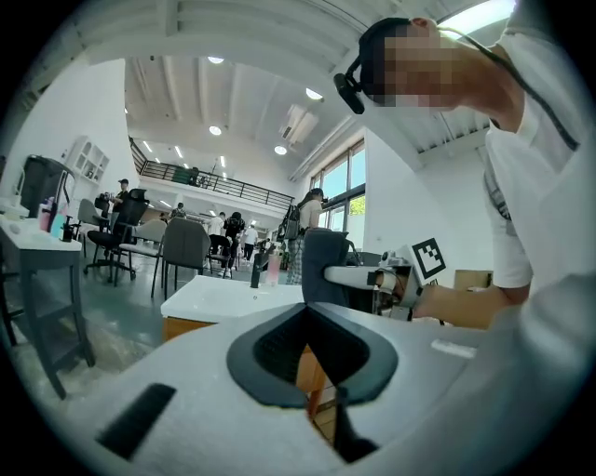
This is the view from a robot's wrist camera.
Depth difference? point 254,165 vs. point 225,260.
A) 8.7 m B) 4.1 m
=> B)
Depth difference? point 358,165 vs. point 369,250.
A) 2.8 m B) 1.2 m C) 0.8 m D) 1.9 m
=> B)
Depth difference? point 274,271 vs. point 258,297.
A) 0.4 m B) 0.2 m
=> B)
